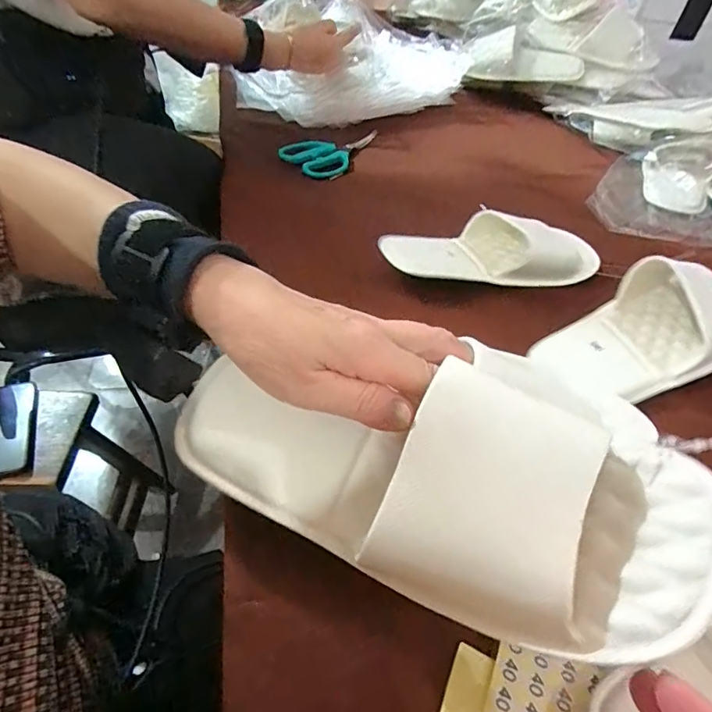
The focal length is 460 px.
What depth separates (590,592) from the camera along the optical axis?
0.20 meters

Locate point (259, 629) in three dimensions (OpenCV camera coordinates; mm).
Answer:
(-51, 146, 247)

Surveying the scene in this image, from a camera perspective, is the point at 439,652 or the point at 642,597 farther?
the point at 439,652

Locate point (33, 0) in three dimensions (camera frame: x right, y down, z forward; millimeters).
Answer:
(-400, -442, 575)

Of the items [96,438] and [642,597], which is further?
[96,438]

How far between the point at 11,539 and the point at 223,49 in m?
0.64

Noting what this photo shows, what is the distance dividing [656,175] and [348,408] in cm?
68.0

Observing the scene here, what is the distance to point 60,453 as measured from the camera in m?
0.66

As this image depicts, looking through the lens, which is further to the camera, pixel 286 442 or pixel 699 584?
pixel 286 442

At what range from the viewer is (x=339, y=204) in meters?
0.57

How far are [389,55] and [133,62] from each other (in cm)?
43.4

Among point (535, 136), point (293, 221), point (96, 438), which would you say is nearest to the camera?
point (293, 221)

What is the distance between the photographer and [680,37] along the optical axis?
1599 mm

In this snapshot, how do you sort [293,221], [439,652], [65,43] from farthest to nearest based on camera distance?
[65,43] > [293,221] > [439,652]

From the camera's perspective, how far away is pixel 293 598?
0.26 metres

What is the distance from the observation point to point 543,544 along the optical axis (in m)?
0.20

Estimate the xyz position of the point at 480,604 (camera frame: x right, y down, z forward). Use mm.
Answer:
(54, 107, 200)

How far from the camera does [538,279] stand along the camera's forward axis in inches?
18.48

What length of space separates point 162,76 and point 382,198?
79.77 inches

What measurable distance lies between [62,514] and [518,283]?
0.51 metres

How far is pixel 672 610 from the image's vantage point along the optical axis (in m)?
0.18

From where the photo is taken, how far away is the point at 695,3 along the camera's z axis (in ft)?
5.03
